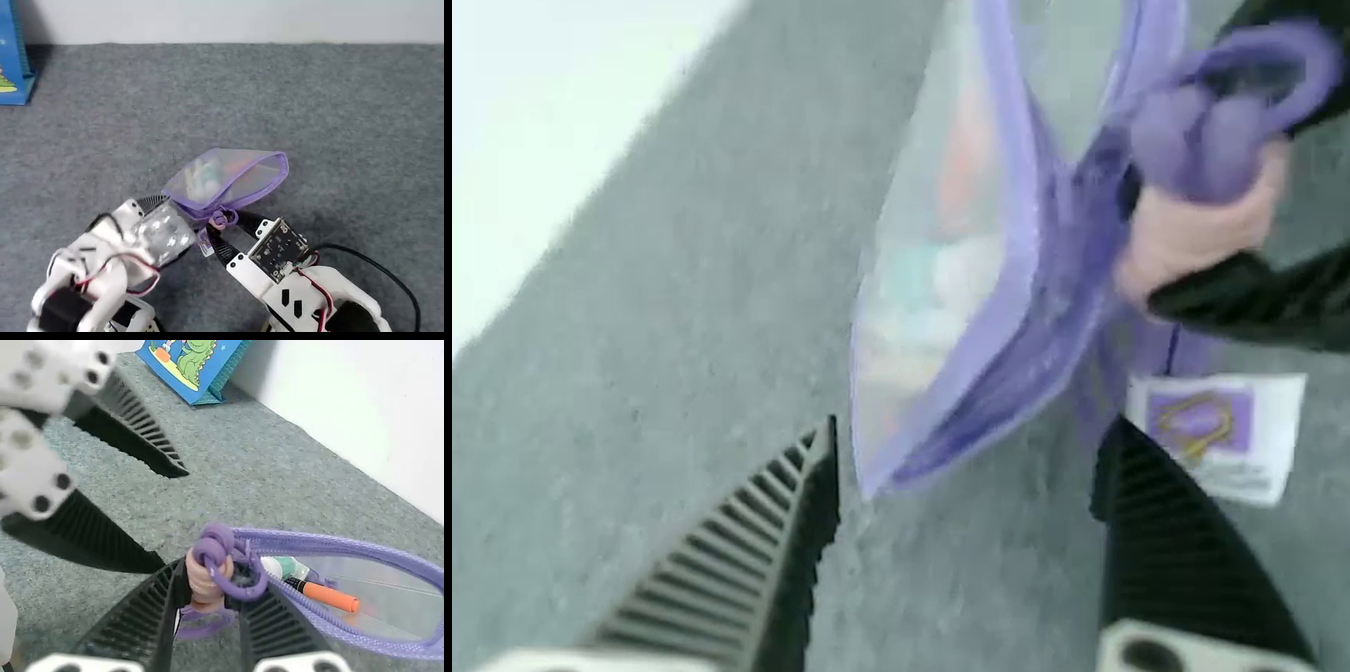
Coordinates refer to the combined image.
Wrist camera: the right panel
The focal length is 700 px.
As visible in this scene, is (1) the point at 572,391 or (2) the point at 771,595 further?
(1) the point at 572,391

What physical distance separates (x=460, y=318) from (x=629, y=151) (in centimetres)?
16.0

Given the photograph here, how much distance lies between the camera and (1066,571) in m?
0.259

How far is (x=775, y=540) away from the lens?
0.098 m

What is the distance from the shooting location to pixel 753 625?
0.083m

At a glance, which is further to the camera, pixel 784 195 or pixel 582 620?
pixel 784 195

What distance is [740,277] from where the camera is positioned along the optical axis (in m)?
0.394

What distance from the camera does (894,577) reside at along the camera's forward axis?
287 millimetres

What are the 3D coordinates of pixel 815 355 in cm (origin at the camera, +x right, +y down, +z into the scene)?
(-4.2, 1.0, 34.9)

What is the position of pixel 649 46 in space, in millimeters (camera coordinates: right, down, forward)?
(-171, -195, 472)

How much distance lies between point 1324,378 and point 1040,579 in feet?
0.403

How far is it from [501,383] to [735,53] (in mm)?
268

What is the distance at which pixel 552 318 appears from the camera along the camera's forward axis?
1.505ft

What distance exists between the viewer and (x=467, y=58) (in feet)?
1.325

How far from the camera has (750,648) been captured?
0.079 metres

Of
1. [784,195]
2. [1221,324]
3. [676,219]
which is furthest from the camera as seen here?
[676,219]

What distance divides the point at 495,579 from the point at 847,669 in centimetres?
22.9
